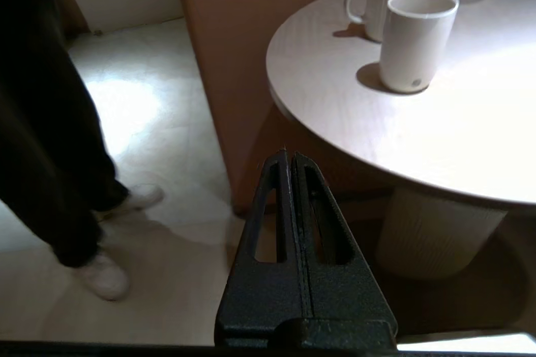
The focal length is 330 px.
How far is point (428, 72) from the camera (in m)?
0.408
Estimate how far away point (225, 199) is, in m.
1.287
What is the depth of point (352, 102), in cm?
42.9
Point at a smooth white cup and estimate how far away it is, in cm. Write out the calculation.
Position in the image: (403, 50)
Edge pixels: (383, 36), (445, 45)
Apparent size = √((445 - 383)² + (45 - 36)²) = 63 px
True size ≈ 7.1 cm
Depth = focal length × true size / apparent size = 330 × 7.1 / 63 = 37.2 cm
